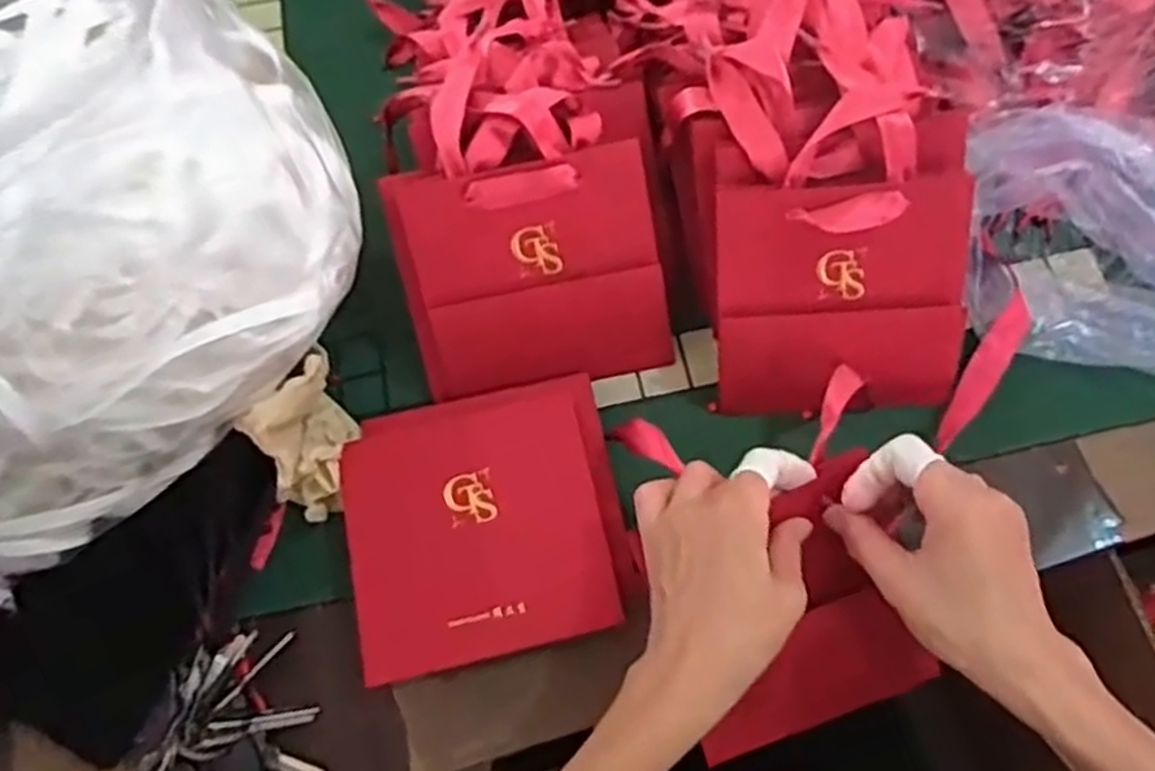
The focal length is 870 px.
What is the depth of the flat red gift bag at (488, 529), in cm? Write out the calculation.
Edge pixels: (349, 559), (619, 498)
Real size ≈ 15.8 cm
Size in the image = sqrt((619 - 349)^2 + (559 - 498)^2) = 277 px
Depth = focal length * real size / size in the image = 870 * 15.8 / 277 = 49.6 cm
